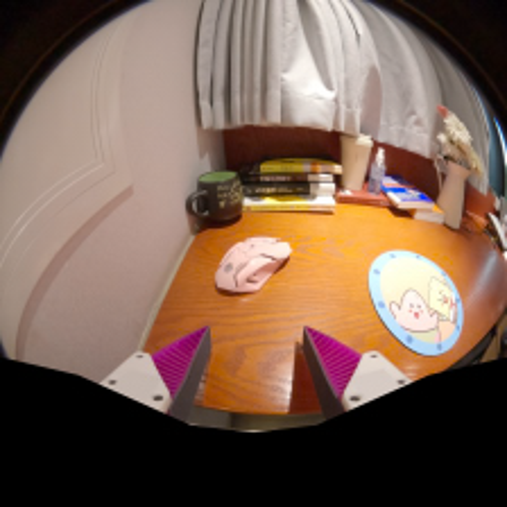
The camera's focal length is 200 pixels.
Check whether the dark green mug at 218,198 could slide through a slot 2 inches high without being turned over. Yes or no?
no
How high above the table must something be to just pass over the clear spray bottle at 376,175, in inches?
approximately 6 inches
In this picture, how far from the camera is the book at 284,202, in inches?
approximately 17 inches
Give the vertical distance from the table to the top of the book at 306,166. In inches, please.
approximately 4 inches
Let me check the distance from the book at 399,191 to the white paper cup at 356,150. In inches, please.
approximately 7 inches
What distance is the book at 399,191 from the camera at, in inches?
approximately 17 inches
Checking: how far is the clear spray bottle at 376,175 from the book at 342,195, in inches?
approximately 5 inches
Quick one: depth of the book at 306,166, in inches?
approximately 17 inches
